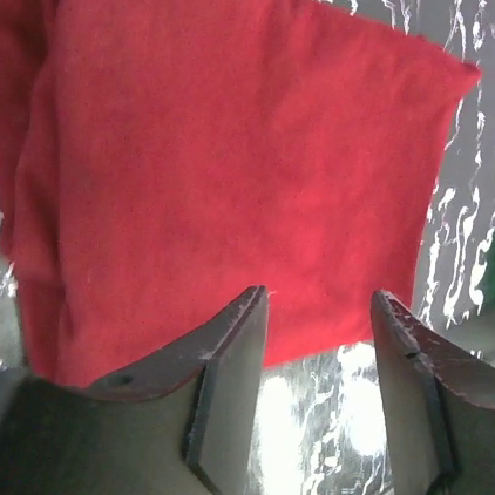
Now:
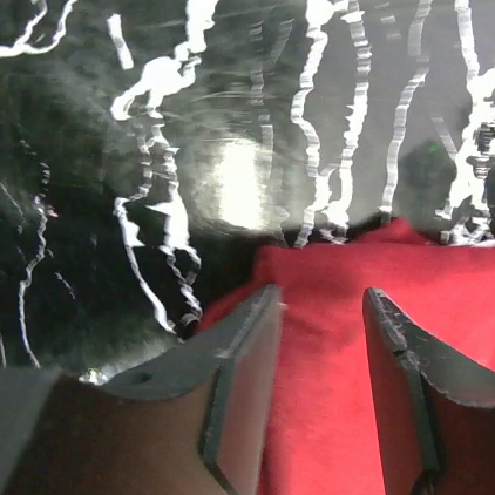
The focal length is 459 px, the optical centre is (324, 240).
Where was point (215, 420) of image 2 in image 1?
on the gripper
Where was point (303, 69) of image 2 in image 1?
out of view
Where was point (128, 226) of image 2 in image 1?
out of view
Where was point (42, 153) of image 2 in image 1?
out of view
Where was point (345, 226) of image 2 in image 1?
out of view
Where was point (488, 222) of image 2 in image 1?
out of view
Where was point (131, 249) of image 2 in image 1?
out of view
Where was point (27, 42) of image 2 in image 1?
out of view
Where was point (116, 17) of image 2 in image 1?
out of view
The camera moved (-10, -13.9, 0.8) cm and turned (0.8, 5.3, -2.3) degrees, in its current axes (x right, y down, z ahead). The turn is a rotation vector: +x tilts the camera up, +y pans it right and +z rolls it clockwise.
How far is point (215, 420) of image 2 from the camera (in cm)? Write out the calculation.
Same point in image 1: it moves with the camera, so can't triangulate
Depth by eye ~ 7.5 cm
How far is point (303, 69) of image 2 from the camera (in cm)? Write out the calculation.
Same point in image 1: out of view, so can't triangulate
Depth by eye ~ 14.3 cm
